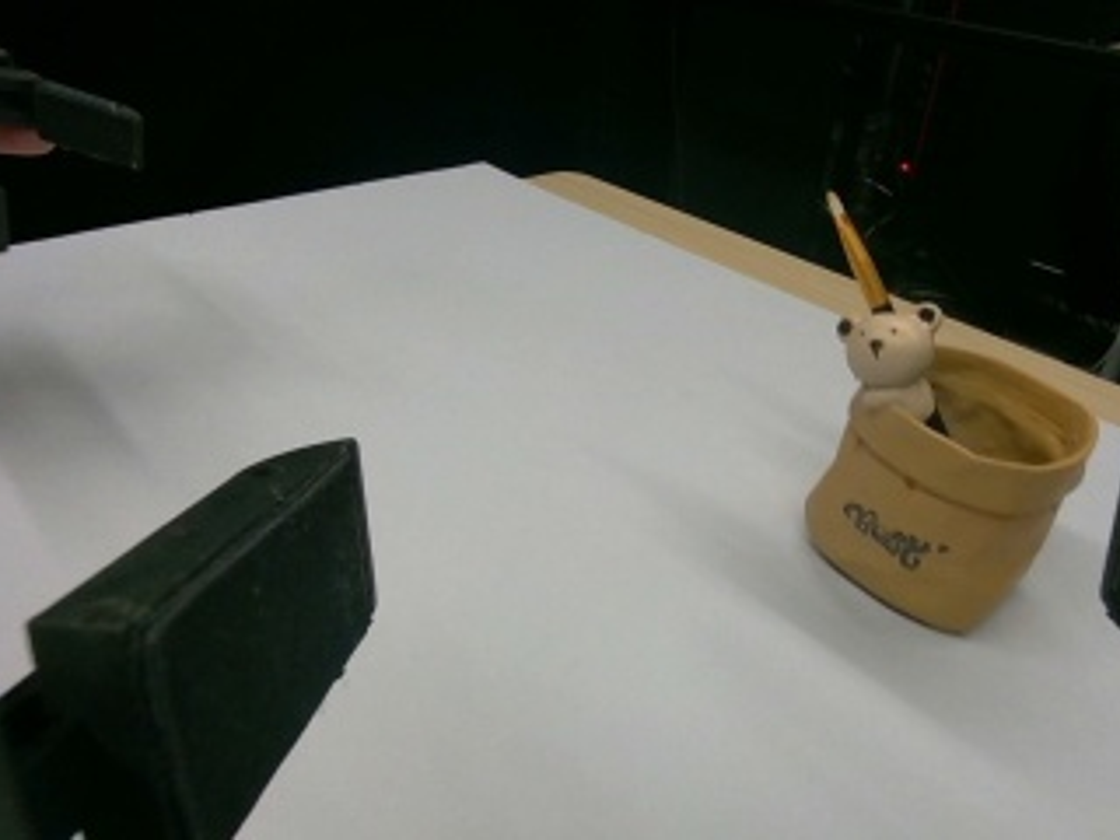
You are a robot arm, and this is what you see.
The tan cup-shaped pot measures 71 mm across.
From the lens, the tan cup-shaped pot is about 244 mm away.
